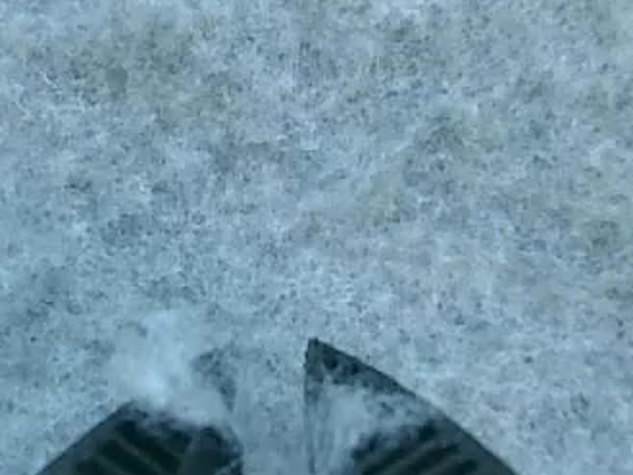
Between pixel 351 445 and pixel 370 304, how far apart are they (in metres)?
0.029

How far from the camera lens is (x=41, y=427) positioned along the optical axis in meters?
0.135

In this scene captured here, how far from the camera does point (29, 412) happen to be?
136 mm

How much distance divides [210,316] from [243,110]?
0.108 ft

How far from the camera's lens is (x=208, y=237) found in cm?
13.6

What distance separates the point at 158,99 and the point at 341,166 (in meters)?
0.031

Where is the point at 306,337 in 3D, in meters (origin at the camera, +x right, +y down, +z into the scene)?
(-0.001, 0.015, 0.134)

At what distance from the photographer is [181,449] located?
0.374ft

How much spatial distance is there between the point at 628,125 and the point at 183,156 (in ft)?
0.224

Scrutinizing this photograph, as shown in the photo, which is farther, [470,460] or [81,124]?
[81,124]

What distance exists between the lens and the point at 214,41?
0.138 meters

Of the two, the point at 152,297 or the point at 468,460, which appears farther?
the point at 152,297

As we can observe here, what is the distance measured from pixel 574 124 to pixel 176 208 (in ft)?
0.206

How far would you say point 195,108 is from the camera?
0.138 metres

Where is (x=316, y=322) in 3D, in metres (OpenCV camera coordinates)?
(0.000, 0.013, 0.134)

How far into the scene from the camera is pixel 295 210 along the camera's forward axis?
13.5cm

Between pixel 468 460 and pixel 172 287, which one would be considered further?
pixel 172 287

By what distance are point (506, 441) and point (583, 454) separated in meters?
0.011

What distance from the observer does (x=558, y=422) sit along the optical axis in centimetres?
13.1

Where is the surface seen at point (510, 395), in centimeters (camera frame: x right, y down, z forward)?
(2.9, 2.4, 13.1)

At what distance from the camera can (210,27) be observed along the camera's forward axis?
13.8 centimetres
